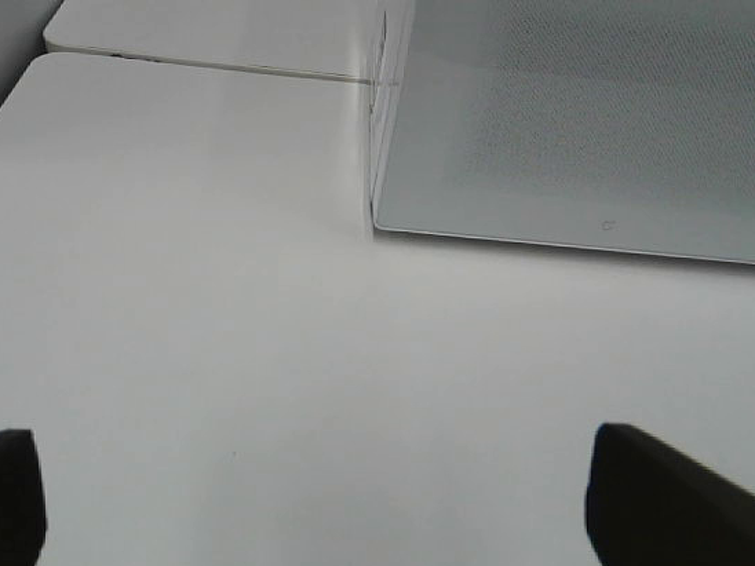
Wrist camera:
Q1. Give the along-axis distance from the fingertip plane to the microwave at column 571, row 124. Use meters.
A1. 0.332 meters

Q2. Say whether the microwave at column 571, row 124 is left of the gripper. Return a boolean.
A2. False

